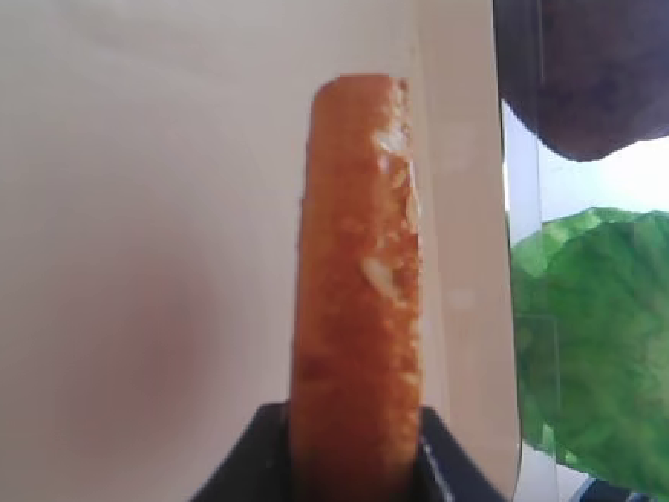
Prompt: Let me know the depth of the spot at pixel column 204, row 228. Reply in plain English.
Response: In this image, the depth of the spot at pixel column 204, row 228 is roughly 18.4 centimeters.

Prompt: What's the z-distance of the spot at pixel column 519, row 103 from the camera? Reply in plain English.
Response: From the lens, the spot at pixel column 519, row 103 is about 27.5 centimeters away.

Prompt: Guess how far the spot at pixel column 84, row 325 is from the lens. Reply in plain English.
Response: From where the picture was taken, the spot at pixel column 84, row 325 is about 15.9 centimeters away.

Prompt: The spot at pixel column 34, row 48 and the spot at pixel column 553, row 115: which is further from the camera? Reply in plain English.
Response: Comparing the spot at pixel column 553, row 115 and the spot at pixel column 34, row 48, the more distant object is the spot at pixel column 553, row 115.

Prompt: What is the depth value of the spot at pixel column 625, row 115? Reply in plain English.
Response: The spot at pixel column 625, row 115 lies at roughly 24.8 centimeters from the camera.

